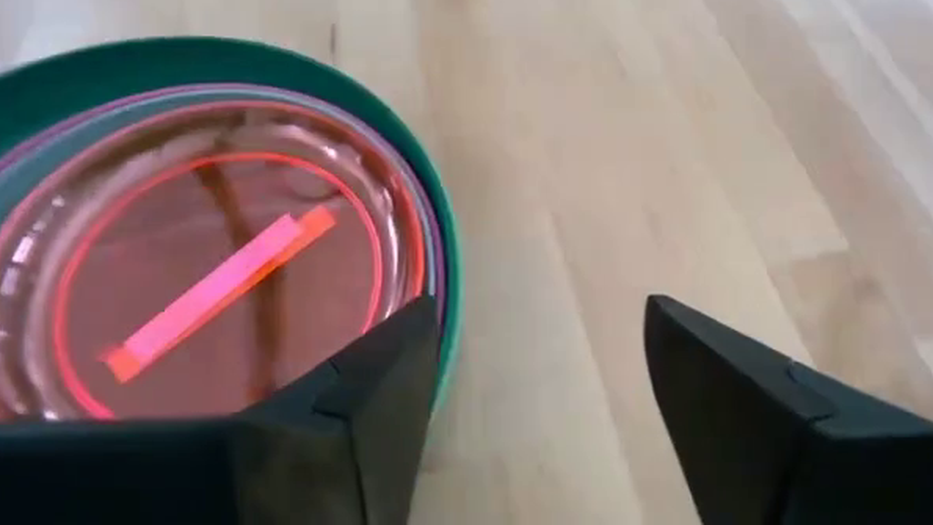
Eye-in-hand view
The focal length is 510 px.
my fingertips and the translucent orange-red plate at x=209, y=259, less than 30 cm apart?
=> yes
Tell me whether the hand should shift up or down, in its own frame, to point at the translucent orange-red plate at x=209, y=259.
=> down
